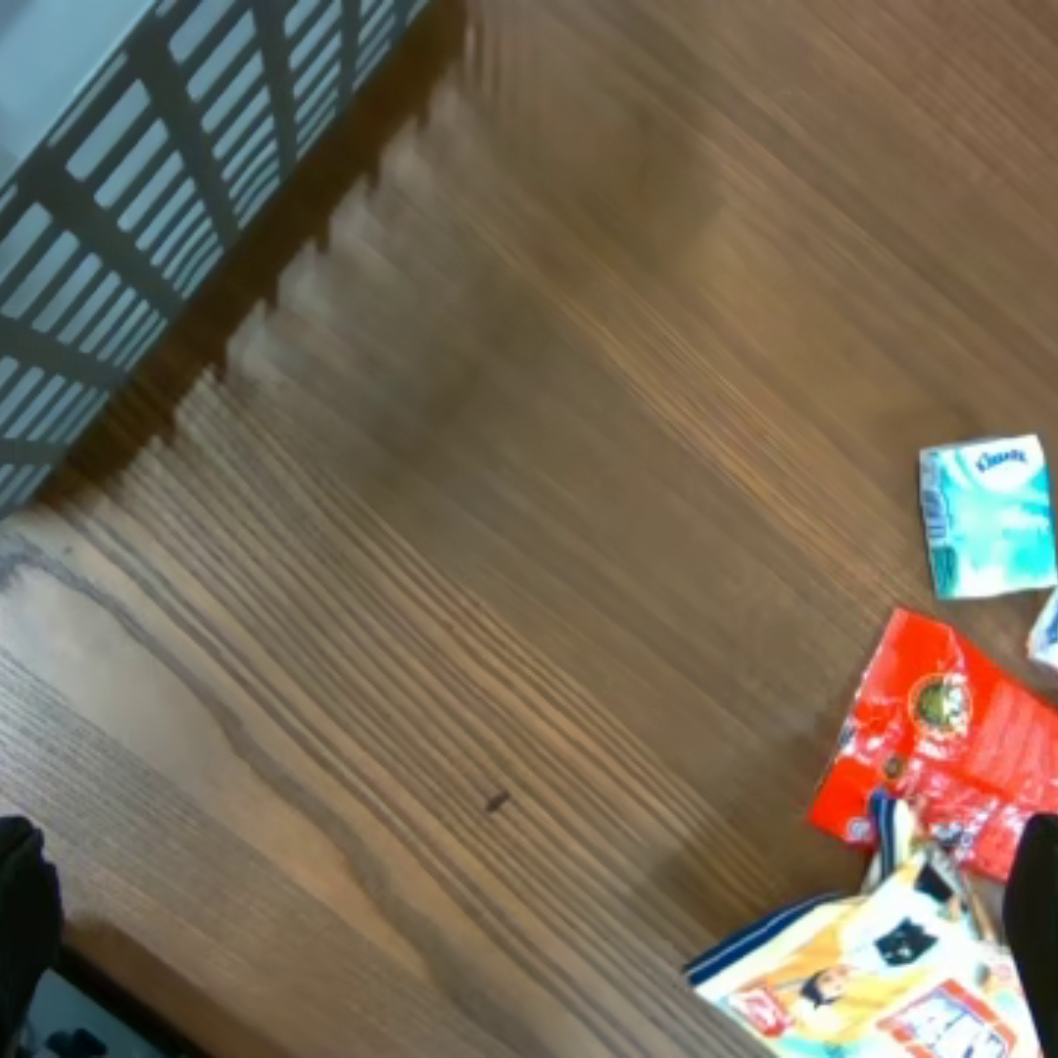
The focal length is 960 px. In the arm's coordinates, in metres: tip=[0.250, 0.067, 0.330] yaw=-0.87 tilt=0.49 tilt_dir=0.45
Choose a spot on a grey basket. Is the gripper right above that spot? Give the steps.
Grey basket: pixel (33, 324)
Going straight down, the gripper lands at: (435, 615)
Error right in the picture ≈ -0.112 m
Error up in the picture ≈ 0.089 m
Picture right, in the arm's axes = (cos(yaw), sin(yaw)) = (cos(-0.87), sin(-0.87)) = (0.645, -0.764)
Picture up, in the arm's axes = (-sin(yaw), cos(yaw)) = (0.764, 0.645)
Move = error right × picture right + error up × picture up = -0.112 × (0.645, -0.764) + 0.089 × (0.764, 0.645) = (-0.004, 0.143) m
Goal = tip + move = (0.250, 0.067) + (-0.004, 0.143) = (0.246, 0.210) m
Length of the move = √((-0.004)² + 0.143²) = 0.143 m
Lined up (within 0.02 m)? 0.143 ≥ 0.02, so no
